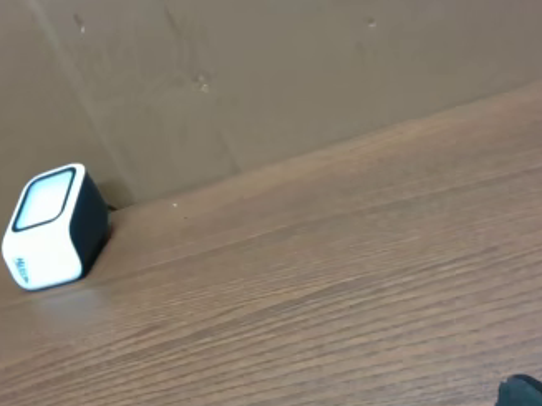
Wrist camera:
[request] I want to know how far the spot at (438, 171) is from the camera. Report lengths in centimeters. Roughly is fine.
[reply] 49cm
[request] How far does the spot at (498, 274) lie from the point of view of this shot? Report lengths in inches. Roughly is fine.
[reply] 14in
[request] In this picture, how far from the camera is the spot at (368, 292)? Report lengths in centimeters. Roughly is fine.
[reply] 38cm
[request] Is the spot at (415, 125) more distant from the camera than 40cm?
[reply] yes
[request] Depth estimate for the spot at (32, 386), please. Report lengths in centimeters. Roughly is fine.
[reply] 43cm
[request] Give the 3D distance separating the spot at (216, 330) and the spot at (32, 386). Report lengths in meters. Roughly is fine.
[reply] 0.17m
